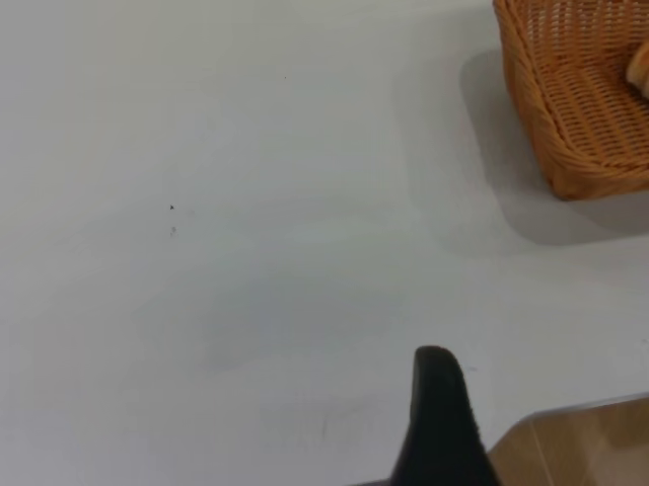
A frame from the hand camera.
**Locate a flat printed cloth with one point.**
I can't answer that: there isn't a flat printed cloth in the photo.

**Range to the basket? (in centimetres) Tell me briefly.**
The basket sits about 51.4 centimeters away.

